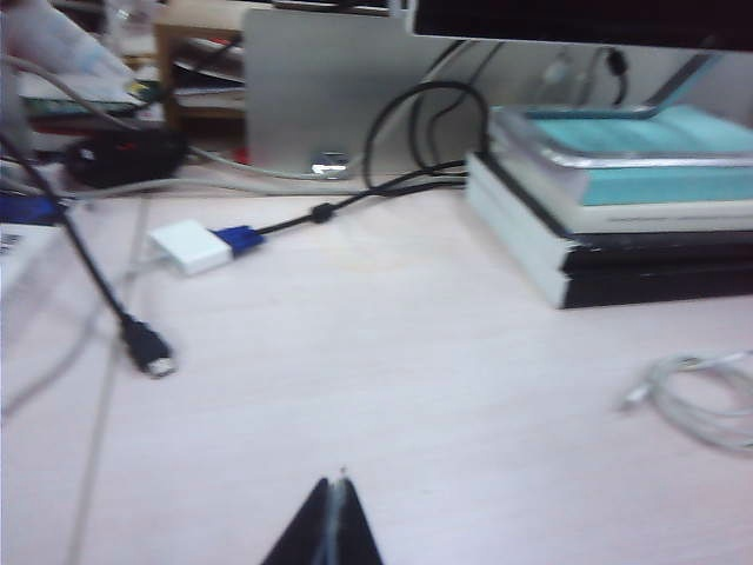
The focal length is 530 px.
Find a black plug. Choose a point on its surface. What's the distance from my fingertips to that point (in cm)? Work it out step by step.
Where the fingertips would meet: at (334, 498), depth ≈ 9.5 cm
Black plug: at (150, 353), depth ≈ 32.3 cm
Forward = object depth - fingertip depth = 32.3 - 9.5 = 22.8 cm
Right of the fingertips ≈ -13.3 cm
Down from the fingertips ≈ 0.4 cm
Total distance = √(forward² + right² + down²) = √(22.8² + (-13.3)² + 0.4²) = 26.4 cm
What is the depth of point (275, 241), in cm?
47.0
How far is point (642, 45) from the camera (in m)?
0.43
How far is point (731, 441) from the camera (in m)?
0.33
